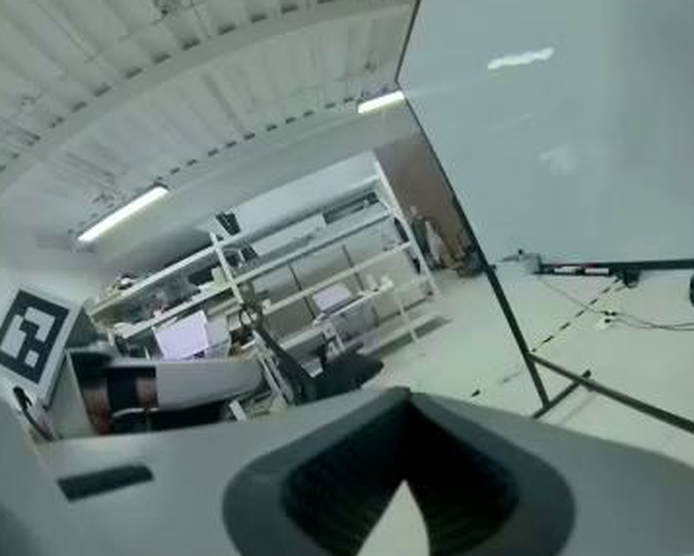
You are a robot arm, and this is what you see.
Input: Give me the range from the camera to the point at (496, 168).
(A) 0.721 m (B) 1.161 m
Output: (A) 0.721 m
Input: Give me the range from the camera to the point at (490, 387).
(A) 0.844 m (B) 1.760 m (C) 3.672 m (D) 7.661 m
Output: (B) 1.760 m
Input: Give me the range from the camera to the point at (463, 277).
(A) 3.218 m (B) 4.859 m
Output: (B) 4.859 m
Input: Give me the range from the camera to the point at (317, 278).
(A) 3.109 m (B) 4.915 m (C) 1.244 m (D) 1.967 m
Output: (B) 4.915 m
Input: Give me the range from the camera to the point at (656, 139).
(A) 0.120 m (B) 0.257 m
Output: (B) 0.257 m
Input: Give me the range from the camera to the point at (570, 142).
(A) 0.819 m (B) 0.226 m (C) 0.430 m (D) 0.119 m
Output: (C) 0.430 m
